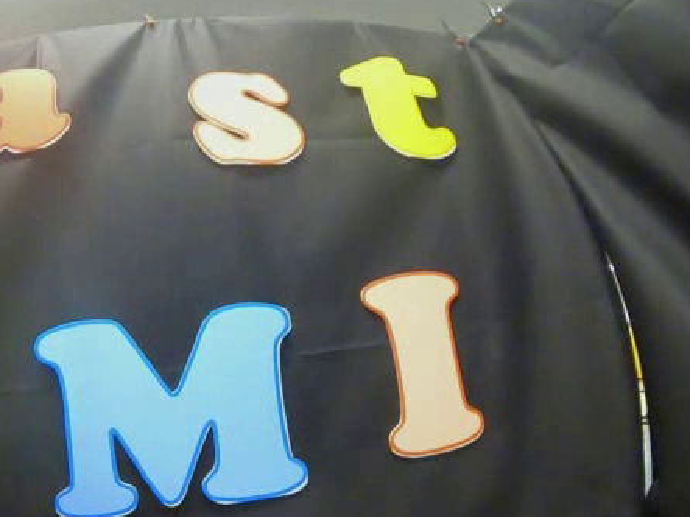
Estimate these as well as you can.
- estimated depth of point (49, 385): 51.2 cm
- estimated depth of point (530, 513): 67.1 cm
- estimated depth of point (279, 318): 64.7 cm
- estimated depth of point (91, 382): 53.3 cm
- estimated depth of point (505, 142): 89.5 cm
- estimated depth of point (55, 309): 55.2 cm
